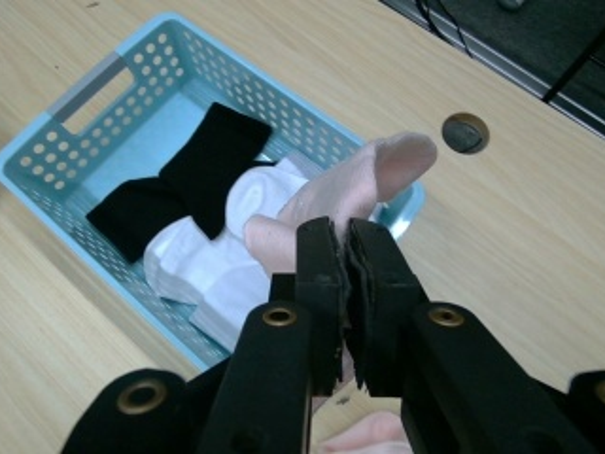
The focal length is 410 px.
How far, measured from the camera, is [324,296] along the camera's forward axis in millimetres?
78

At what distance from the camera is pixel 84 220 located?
1.324 feet

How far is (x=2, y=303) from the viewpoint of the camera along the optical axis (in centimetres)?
38.2

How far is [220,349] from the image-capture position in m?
0.35

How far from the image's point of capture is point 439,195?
405mm

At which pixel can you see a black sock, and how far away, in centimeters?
(190, 174), 40.2 centimeters

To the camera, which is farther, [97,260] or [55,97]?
[55,97]

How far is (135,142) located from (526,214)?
40.0 cm

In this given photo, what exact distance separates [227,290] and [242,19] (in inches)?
12.58

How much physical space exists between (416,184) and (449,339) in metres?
0.27

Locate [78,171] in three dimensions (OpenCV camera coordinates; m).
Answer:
(-0.219, -0.055, 0.401)

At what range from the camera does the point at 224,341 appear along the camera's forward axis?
353 mm

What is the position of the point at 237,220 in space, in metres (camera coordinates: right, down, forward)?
(-0.059, -0.006, 0.373)

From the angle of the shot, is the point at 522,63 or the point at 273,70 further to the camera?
the point at 522,63

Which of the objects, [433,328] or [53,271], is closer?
[433,328]

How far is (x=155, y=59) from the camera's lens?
40.4 cm

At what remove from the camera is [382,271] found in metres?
0.08

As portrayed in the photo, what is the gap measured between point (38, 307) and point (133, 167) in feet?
0.52
